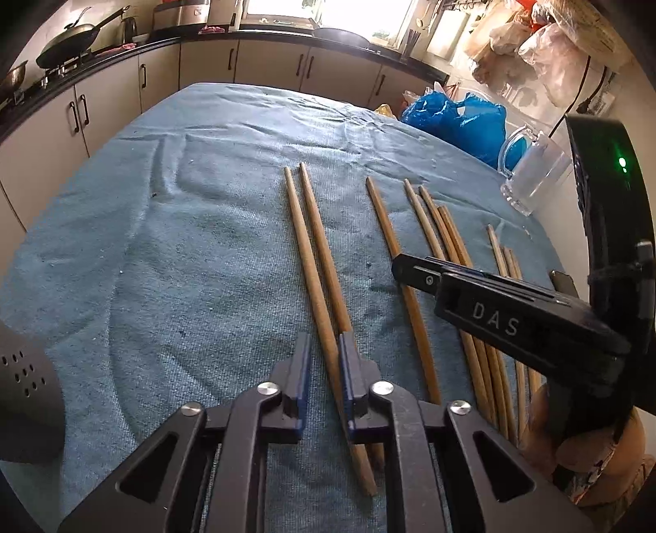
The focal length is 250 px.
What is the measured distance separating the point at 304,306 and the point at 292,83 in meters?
1.353

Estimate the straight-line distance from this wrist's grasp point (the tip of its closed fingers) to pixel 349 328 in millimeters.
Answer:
16

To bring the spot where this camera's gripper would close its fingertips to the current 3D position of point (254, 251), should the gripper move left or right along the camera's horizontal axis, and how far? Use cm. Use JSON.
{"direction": "left", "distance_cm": 4.5}

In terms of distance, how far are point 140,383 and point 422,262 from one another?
170 mm

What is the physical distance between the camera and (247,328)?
12.6 cm

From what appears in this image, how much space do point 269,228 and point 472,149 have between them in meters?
0.615

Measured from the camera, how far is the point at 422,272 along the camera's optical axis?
141 millimetres

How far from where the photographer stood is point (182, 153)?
192 mm

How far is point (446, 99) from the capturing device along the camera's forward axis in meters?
0.543

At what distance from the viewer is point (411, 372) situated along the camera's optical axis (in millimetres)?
136

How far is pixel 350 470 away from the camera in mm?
98

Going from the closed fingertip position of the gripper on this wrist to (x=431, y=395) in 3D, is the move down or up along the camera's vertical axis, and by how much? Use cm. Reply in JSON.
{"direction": "down", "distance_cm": 3.9}

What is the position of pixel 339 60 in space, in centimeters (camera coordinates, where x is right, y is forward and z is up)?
(6.5, 91.2, 105.8)

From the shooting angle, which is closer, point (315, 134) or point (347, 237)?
point (347, 237)

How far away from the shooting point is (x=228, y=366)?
0.112m

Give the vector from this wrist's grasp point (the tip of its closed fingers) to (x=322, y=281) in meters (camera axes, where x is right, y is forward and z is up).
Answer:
(-0.002, 0.025, 0.030)

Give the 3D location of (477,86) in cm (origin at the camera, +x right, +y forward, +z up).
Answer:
(62.3, 67.5, 77.1)

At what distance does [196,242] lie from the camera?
0.146 m

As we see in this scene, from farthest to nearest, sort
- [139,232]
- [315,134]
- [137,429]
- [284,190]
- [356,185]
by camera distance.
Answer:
[315,134], [356,185], [284,190], [139,232], [137,429]

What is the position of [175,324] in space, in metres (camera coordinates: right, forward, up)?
(-0.080, 0.115, -0.027)

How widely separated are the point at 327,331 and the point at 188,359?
7.5 cm

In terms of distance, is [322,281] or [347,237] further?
[347,237]

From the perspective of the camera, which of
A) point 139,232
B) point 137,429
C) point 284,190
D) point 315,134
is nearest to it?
point 137,429

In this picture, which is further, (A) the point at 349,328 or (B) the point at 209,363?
(A) the point at 349,328

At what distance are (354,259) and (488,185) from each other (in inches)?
13.82

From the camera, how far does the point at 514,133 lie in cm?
28.7

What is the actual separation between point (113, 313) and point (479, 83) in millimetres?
1231
